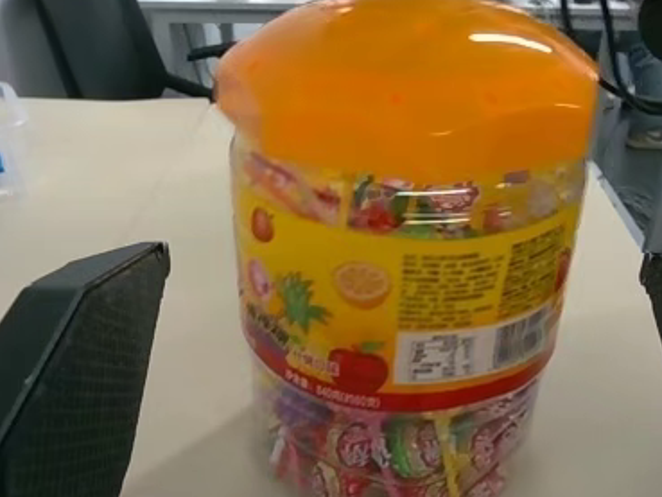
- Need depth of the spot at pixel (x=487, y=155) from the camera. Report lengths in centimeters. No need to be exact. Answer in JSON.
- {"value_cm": 20}
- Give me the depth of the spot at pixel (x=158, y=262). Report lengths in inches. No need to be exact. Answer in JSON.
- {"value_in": 4}
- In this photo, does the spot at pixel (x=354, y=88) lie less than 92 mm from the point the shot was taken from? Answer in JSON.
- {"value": false}
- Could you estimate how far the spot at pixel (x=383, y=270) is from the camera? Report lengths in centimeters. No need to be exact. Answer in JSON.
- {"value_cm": 21}
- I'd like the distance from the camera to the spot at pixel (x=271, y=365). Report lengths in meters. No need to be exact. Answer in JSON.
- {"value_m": 0.26}
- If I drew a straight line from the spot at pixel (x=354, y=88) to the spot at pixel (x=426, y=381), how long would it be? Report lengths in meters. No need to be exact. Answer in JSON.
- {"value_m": 0.10}
